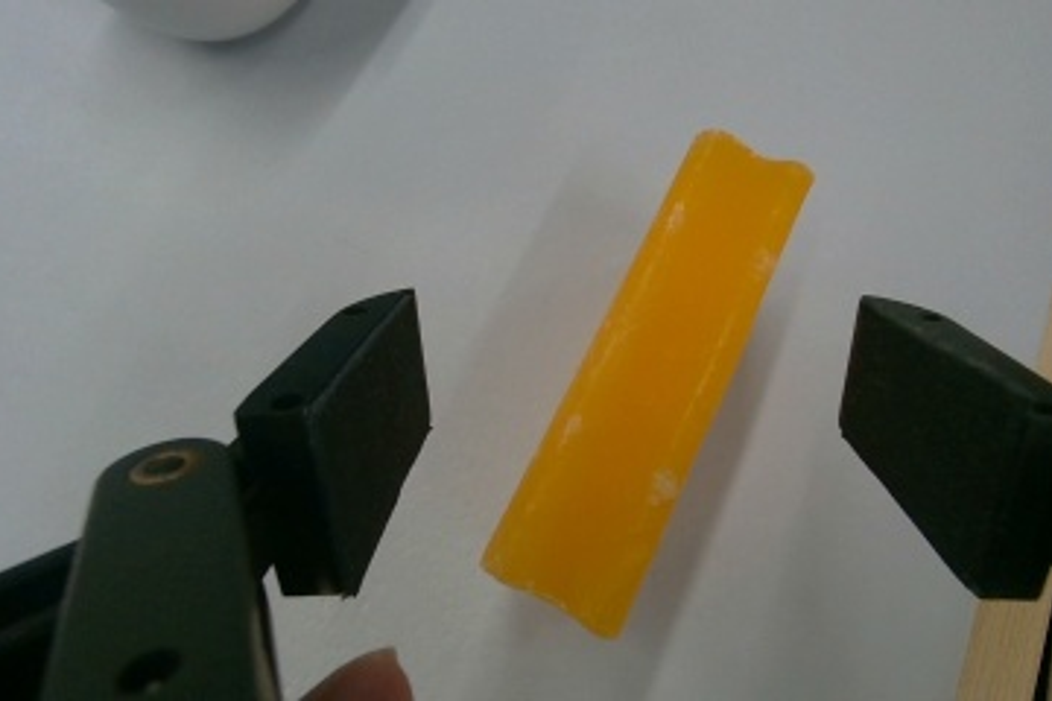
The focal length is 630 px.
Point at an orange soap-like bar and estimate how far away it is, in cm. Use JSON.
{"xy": [577, 535], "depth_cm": 11.7}
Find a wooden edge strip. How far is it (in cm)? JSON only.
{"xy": [1012, 620], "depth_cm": 16.8}
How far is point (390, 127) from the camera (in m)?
0.215
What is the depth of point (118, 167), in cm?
20.8
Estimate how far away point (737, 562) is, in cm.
17.2
